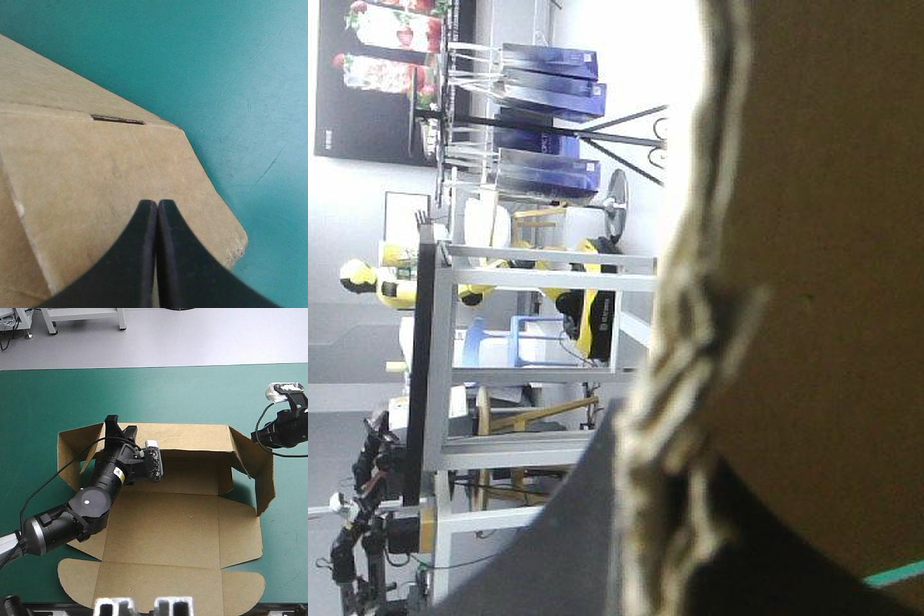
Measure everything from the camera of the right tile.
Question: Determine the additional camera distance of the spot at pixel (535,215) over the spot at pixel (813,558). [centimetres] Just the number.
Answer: 511

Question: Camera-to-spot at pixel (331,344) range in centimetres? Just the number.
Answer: 560

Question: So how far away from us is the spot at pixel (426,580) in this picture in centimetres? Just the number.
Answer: 208

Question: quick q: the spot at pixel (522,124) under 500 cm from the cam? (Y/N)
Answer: Y

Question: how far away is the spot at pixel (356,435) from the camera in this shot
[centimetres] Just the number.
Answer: 542

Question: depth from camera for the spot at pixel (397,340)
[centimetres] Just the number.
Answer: 571

